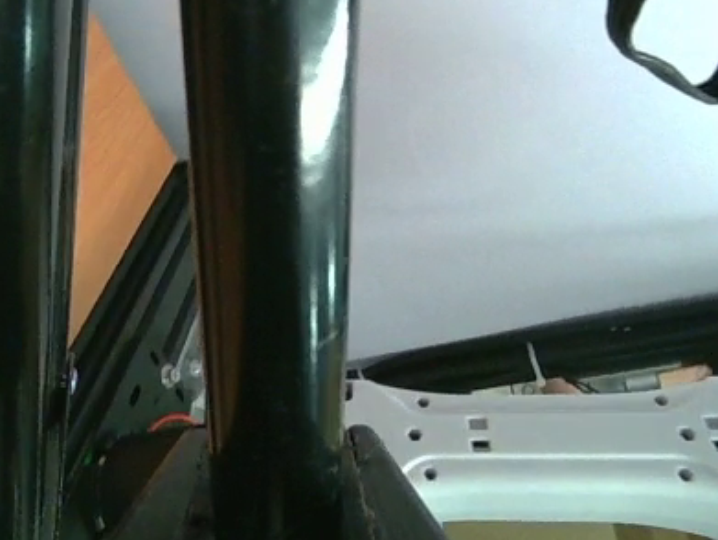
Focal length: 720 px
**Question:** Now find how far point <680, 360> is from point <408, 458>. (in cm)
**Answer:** Around 44.0 cm.

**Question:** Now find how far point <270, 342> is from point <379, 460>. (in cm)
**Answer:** Around 2.4 cm.

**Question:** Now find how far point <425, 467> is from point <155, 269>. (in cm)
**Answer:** Around 26.2 cm.

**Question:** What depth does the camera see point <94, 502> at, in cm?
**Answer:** Around 37.6 cm.

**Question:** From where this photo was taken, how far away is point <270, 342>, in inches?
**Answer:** Around 2.6 in.

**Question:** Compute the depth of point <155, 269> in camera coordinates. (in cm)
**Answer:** Around 51.0 cm.

